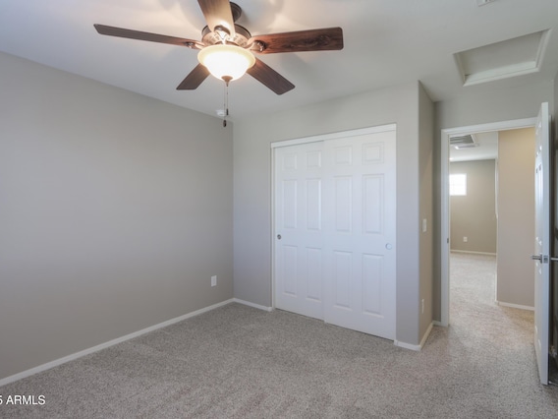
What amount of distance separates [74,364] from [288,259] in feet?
7.39

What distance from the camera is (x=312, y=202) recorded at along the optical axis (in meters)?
3.51

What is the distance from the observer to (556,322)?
2.48 m

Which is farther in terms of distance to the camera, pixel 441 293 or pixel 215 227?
pixel 215 227

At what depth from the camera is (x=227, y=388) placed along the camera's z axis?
2.22 meters

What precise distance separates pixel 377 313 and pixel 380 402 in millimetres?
1058

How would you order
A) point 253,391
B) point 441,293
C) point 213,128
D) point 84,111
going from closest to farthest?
point 253,391 → point 84,111 → point 441,293 → point 213,128

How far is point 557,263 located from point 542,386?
97cm

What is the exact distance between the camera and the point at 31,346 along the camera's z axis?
246 centimetres

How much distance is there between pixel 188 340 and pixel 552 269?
11.1ft

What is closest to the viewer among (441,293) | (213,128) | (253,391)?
(253,391)

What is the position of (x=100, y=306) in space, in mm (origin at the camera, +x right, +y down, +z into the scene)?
(-1635, 891, 2863)

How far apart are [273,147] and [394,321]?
237cm

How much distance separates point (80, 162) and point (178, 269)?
146 cm

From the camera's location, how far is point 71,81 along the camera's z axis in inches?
105

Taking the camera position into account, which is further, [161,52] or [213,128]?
[213,128]

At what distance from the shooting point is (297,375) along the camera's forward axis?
92.9 inches

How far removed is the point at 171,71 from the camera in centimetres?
259

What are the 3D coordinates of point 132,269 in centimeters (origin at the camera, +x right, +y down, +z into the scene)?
(-146, 59, 309)

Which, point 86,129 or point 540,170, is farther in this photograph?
point 86,129

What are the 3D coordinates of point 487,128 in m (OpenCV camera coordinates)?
(2.10, -0.81, 2.99)

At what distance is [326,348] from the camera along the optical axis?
278cm

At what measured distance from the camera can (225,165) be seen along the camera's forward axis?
4048 mm
